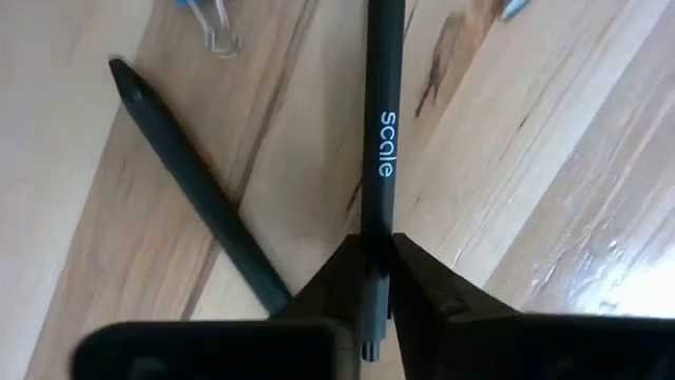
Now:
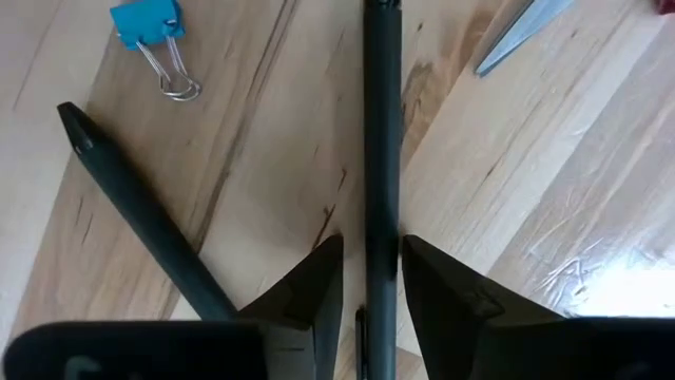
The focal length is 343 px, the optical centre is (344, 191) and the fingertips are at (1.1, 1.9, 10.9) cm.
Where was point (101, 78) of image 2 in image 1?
[149, 34]
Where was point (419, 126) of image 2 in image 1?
[451, 79]
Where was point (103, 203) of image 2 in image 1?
[148, 157]
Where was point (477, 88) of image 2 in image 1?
[507, 37]
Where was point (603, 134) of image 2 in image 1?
[633, 84]
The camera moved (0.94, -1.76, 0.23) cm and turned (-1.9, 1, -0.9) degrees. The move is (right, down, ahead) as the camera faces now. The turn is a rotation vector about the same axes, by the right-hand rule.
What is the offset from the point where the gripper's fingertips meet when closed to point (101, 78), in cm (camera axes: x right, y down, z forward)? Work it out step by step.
Same point in image 1: (149, 34)
Lens distortion: small
Without the rotation = (149, 34) rotated by (1.9, -1, 0.9) degrees = (140, 15)
Parallax in y = 15 - 78 = -63 px
Pixels from centre = 15 - 191 = -176 px
Depth = (focal length × move down - pixels from centre × move ahead) / parallax = (343 × (-1.76) - (-176) × 0.23) / (-63) = (-603.68 - (-40.48)) / (-63) = -563.2 / (-63) = 8.9 cm
Right of the camera = (x - centre x) × depth / focal length = (101 - 344) × 8.9 / 343 = -6.3 cm
Down from the camera = (y - centre y) × depth / focal length = (78 - 191) × 8.9 / 343 = -2.9 cm
Offset = (right, down, depth) - fingertips = (-6.3, -2.9, 8.9) - (1.1, 1.9, 10.9) = (-7.4, -4.8, -2.0) cm
Would the fingertips close on that exact spot? no
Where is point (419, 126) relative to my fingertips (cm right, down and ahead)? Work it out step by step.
Same point in image 1: (451, 79)
Lens distortion: small
Without the rotation = (451, 79) rotated by (1.9, -1, 0.9) degrees = (447, 69)
Parallax in y = 69 - 126 = -57 px
Pixels from centre = 69 - 191 = -122 px
Depth = (focal length × move down - pixels from centre × move ahead) / parallax = (343 × (-1.76) - (-122) × 0.23) / (-57) = (-603.68 - (-28.06)) / (-57) = -575.62 / (-57) = 10.1 cm
Right of the camera = (x - centre x) × depth / focal length = (419 - 344) × 10.1 / 343 = 2.2 cm
Down from the camera = (y - centre y) × depth / focal length = (126 - 191) × 10.1 / 343 = -1.9 cm
Offset = (right, down, depth) - fingertips = (2.2, -1.9, 10.1) - (1.1, 1.9, 10.9) = (1.1, -3.8, -0.8) cm
Would the fingertips close on that exact spot? no
